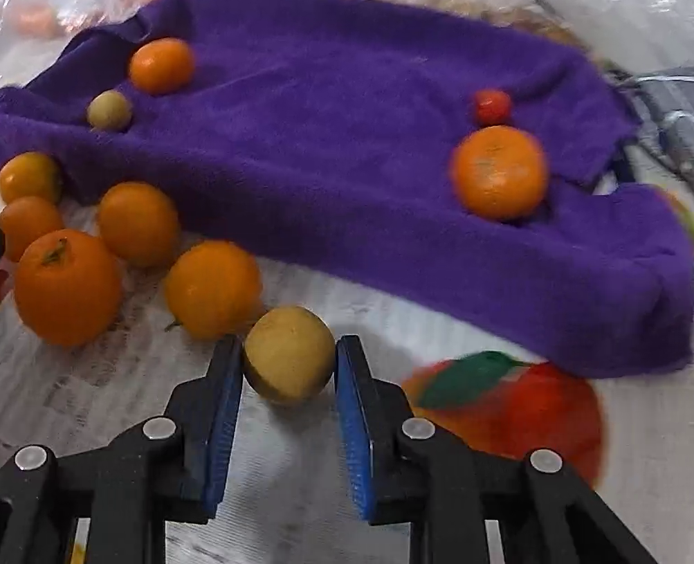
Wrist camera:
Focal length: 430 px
Distance of the small yellow fruit at x=290, y=354 from the lens?
(1) 10.8 centimetres
(2) 7.2 centimetres
(3) 4.7 centimetres
(4) 16.3 centimetres
=> 1
What's the z-distance of the purple towel at x=349, y=198 from the camera?
(1) 13.5 centimetres
(2) 6.5 centimetres
=> 1
Let me check the distance from the small yellow fruit at x=290, y=354 to the purple towel at x=349, y=198.
(1) 26.3 centimetres
(2) 12.0 centimetres
(3) 57.4 centimetres
(4) 5.5 centimetres
=> 4
Camera distance of the point at x=327, y=493?
(1) 71.8 centimetres
(2) 21.4 centimetres
(3) 11.7 centimetres
(4) 39.2 centimetres
=> 3
